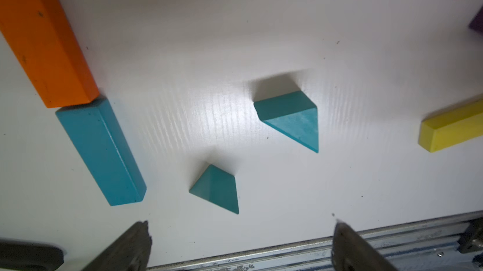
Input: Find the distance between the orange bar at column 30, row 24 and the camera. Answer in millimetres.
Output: 107 millimetres
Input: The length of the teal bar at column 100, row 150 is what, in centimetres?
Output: 9.0 centimetres
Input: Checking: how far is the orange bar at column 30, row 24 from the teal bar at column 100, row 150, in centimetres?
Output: 8.2 centimetres
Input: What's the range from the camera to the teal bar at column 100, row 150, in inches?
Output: 5.8 inches
